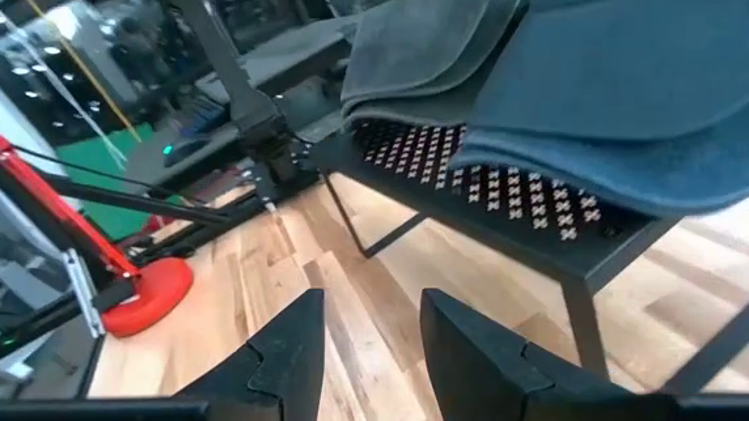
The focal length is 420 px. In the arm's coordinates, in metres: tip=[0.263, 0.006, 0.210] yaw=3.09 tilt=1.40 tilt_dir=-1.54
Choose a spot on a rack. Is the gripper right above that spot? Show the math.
Rack: at (500, 192)
Where the gripper would land: below the image
Offset right in the image ≈ 0.059 m
Offset up in the image ≈ 0.135 m
Image right, in the arm's axes = (cos(yaw), sin(yaw)) = (cos(3.09), sin(3.09)) = (-0.999, 0.052)
Image up, in the arm's axes = (-sin(yaw), cos(yaw)) = (-0.052, -0.999)
Move = offset right × image right + offset up × image up = 0.059 × (-0.999, 0.052) + 0.135 × (-0.052, -0.999) = (-0.066, -0.132) m
Target = tip + move = (0.263, 0.006) + (-0.066, -0.132) = (0.197, -0.126) m
Length of the move = √((-0.066)² + (-0.132)²) = 0.148 m
Lined up (within 0.02 m)? 0.148 ≥ 0.02, so no
